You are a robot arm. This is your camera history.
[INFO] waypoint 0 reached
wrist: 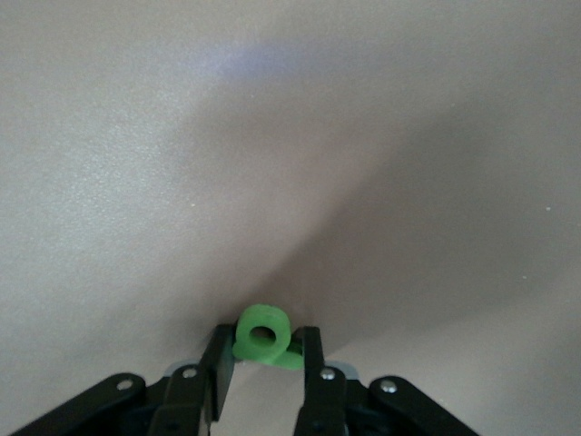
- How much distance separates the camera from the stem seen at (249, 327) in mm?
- 149 millimetres.
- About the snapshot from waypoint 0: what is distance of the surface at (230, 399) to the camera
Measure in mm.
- 165 millimetres.
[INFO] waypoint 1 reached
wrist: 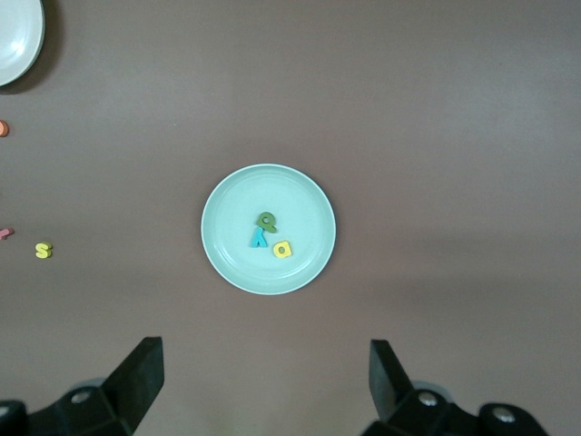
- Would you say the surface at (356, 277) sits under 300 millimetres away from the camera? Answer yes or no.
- No.
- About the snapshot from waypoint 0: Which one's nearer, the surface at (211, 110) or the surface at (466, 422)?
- The surface at (211, 110).
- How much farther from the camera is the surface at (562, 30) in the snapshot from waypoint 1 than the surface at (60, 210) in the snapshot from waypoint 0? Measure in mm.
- 337 millimetres.
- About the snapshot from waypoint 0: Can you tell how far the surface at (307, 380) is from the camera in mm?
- 121 millimetres.
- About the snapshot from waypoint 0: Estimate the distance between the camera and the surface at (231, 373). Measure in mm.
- 163 millimetres.
